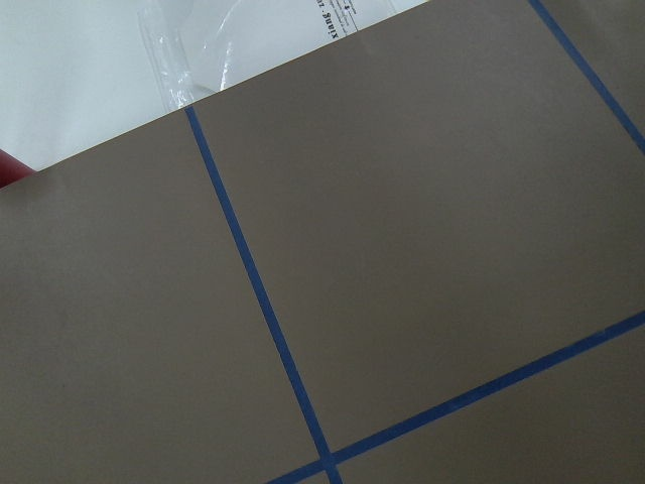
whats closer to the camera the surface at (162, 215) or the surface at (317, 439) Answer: The surface at (317, 439), it seems.
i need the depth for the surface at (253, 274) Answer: That's 46.1 centimetres.
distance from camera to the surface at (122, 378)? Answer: Maybe 44.5 centimetres.
